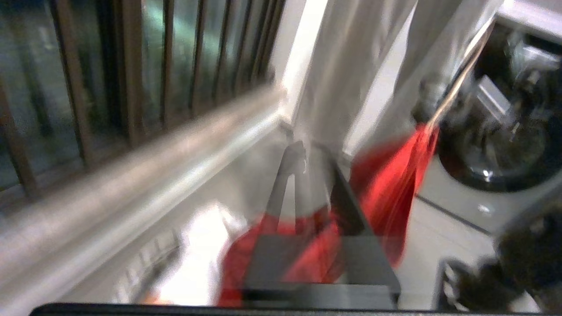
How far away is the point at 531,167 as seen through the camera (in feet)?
4.184

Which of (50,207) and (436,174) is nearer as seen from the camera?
(50,207)

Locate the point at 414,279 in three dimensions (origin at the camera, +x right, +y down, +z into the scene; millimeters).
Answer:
(540, 492, 1158)

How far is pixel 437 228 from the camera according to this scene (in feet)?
4.774

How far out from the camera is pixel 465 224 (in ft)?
5.113

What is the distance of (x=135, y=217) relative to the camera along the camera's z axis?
0.859 m

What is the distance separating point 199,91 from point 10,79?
0.583 m

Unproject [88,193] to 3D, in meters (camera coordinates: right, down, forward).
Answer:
(-0.495, 0.086, 0.715)

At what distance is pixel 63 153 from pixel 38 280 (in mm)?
297

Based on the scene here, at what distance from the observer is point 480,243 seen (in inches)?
58.34

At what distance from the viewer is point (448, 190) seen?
4.882 ft

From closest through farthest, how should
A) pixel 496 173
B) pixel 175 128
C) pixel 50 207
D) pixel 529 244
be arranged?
pixel 529 244 → pixel 50 207 → pixel 175 128 → pixel 496 173

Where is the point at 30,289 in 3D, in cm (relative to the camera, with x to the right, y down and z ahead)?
(-57.1, 29.2, 63.3)

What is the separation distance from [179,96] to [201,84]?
0.111 metres

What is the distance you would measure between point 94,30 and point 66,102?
176mm

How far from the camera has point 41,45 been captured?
1.785 feet

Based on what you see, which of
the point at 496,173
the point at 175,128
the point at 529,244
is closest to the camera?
the point at 529,244

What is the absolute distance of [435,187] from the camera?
4.939 ft

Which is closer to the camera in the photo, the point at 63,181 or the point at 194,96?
the point at 63,181

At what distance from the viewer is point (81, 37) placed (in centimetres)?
61.2

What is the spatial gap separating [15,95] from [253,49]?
887 millimetres

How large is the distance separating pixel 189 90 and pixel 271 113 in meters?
0.555
